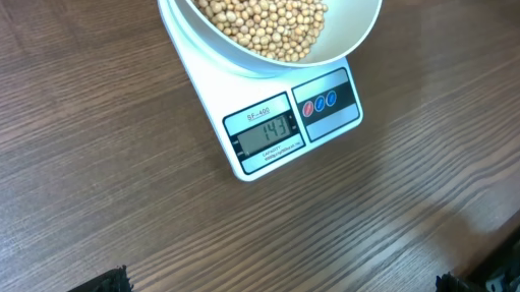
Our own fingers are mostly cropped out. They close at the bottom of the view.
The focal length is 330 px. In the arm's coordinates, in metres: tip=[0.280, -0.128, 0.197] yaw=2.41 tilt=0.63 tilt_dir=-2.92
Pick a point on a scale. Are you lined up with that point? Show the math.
Scale: at (278, 112)
Where the gripper would land, going straight down: (198, 220)
Error right in the picture: about 0.066 m
Error up in the picture: about 0.098 m
Picture right, in the arm's axes = (cos(yaw), sin(yaw)) = (cos(2.41), sin(2.41)) = (-0.744, 0.668)
Picture up, in the arm's axes = (-sin(yaw), cos(yaw)) = (-0.668, -0.744)
Move = error right * picture right + error up * picture up = 0.066 * (-0.744, 0.668) + 0.098 * (-0.668, -0.744) = (-0.115, -0.029) m
New position = tip + move = (0.280, -0.128) + (-0.115, -0.029) = (0.165, -0.157) m
Distance to move = sqrt((-0.115)^2 + (-0.029)^2) = 0.119 m
Lined up (within 0.02 m)? 0.119 >= 0.02, so no
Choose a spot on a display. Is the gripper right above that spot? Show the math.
Display: at (272, 131)
Where the gripper would land, going straight down: (198, 220)
Error right in the picture: about 0.062 m
Error up in the picture: about 0.081 m
Picture right, in the arm's axes = (cos(yaw), sin(yaw)) = (cos(2.41), sin(2.41)) = (-0.744, 0.668)
Picture up, in the arm's axes = (-sin(yaw), cos(yaw)) = (-0.668, -0.744)
Move = error right * picture right + error up * picture up = 0.062 * (-0.744, 0.668) + 0.081 * (-0.668, -0.744) = (-0.100, -0.019) m
New position = tip + move = (0.280, -0.128) + (-0.100, -0.019) = (0.180, -0.147) m
Distance to move = sqrt((-0.100)^2 + (-0.019)^2) = 0.102 m
Lined up (within 0.02 m)? 0.102 >= 0.02, so no
